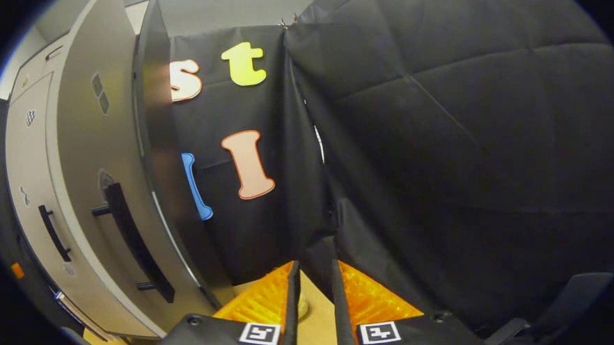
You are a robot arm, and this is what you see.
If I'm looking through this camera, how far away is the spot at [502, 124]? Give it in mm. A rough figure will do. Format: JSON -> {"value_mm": 305}
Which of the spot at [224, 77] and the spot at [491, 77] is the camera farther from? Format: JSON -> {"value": "spot at [224, 77]"}
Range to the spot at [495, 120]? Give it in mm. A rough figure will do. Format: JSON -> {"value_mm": 316}
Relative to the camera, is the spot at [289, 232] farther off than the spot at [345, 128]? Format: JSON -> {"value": true}
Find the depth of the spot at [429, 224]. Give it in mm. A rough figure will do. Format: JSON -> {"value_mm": 577}
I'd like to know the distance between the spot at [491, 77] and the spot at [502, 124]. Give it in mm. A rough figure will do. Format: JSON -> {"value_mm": 110}
